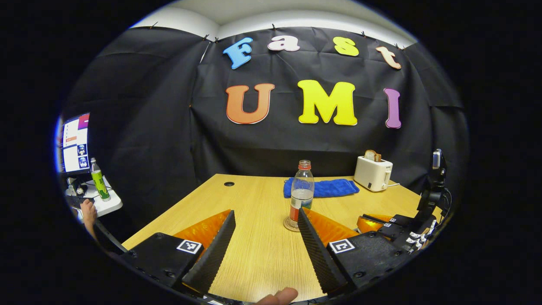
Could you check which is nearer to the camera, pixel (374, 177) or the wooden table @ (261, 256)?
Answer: the wooden table @ (261, 256)
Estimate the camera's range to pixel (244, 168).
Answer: 29.8 inches
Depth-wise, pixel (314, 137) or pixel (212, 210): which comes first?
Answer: pixel (212, 210)
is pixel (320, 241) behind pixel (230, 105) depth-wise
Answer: nope
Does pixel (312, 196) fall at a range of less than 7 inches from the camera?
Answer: nope
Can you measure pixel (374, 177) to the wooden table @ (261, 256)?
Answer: 22.3 inches
